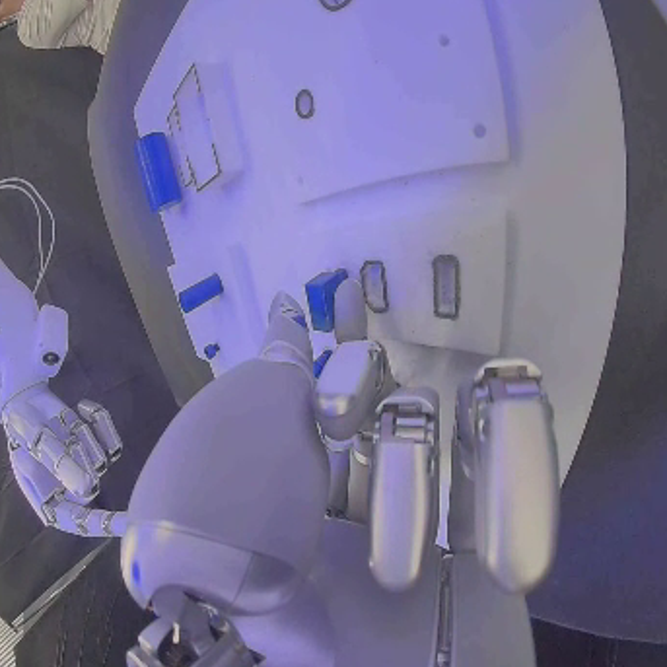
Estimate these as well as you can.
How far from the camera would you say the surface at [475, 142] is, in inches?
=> 3.4 in
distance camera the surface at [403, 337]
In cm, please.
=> 13.8 cm
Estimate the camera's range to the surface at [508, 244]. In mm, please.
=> 98 mm
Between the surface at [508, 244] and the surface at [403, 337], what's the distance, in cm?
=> 6.4 cm
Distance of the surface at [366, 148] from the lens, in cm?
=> 11.1 cm
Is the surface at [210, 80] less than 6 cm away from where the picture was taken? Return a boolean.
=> False
